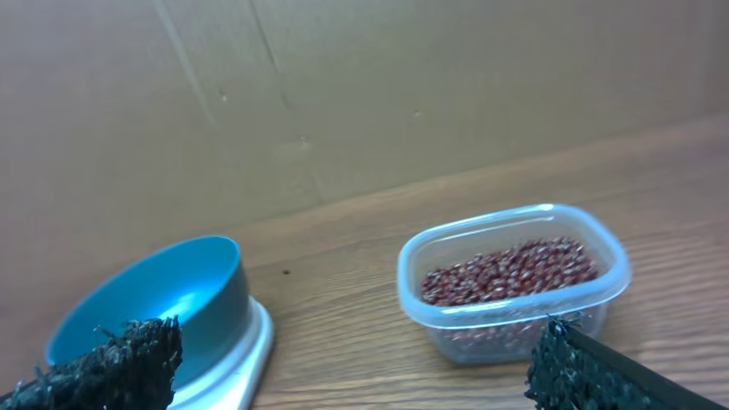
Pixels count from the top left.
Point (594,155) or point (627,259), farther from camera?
Point (594,155), by depth.

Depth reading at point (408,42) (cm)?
The camera is 53.1 cm from point (408,42).

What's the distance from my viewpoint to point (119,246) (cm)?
Its depth is about 73.4 cm.

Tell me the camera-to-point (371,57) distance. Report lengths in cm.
Close to 54.4 cm.

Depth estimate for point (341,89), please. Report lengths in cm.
56.7 cm.

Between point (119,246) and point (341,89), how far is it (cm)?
About 54.9 cm apart.

